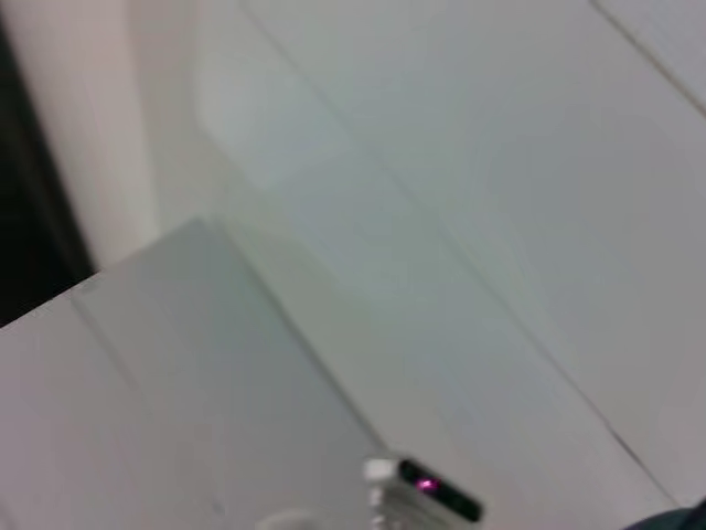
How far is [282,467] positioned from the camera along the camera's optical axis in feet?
4.96

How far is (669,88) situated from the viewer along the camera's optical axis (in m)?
0.50

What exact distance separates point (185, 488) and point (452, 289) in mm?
916

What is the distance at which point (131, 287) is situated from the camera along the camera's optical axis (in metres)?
1.59

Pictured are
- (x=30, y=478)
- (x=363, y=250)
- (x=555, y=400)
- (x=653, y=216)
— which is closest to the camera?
(x=653, y=216)

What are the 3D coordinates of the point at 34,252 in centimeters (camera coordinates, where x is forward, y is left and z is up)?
(419.5, 202.5, 10.2)

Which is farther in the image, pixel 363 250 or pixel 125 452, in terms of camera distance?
pixel 125 452

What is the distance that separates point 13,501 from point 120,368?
340mm

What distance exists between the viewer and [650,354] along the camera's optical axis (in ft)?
2.12

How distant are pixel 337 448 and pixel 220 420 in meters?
0.27

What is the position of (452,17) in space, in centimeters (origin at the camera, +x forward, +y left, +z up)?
(62.3, -8.5, 23.3)

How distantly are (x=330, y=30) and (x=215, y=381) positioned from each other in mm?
979

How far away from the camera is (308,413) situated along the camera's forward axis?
1539 mm

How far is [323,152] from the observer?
947mm

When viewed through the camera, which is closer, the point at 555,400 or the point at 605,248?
the point at 605,248

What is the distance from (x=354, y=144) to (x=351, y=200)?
109 mm

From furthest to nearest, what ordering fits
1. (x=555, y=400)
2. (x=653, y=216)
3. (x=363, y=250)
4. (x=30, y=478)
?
(x=30, y=478) → (x=363, y=250) → (x=555, y=400) → (x=653, y=216)

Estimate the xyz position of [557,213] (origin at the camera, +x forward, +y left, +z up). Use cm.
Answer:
(64.4, -18.9, 5.3)

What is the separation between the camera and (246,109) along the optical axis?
1.08 m

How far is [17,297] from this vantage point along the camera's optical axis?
4253 millimetres

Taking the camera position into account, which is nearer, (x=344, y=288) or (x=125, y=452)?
(x=344, y=288)

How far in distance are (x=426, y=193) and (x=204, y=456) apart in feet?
3.17

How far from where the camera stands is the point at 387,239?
930 mm
